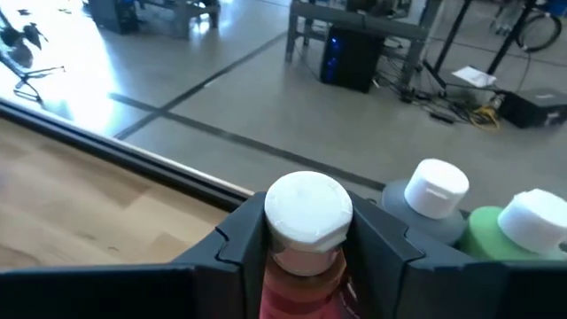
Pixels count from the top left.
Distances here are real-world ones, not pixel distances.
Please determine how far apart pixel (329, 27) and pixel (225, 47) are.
~1.22m

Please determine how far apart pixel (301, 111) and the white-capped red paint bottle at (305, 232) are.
~2.15m

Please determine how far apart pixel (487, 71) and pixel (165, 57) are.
~3.10m

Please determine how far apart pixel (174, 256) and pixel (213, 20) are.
~3.68m

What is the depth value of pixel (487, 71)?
~2.74m

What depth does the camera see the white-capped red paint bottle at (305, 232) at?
~0.08m

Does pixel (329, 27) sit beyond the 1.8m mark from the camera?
yes

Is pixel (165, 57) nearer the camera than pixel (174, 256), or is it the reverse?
pixel (174, 256)

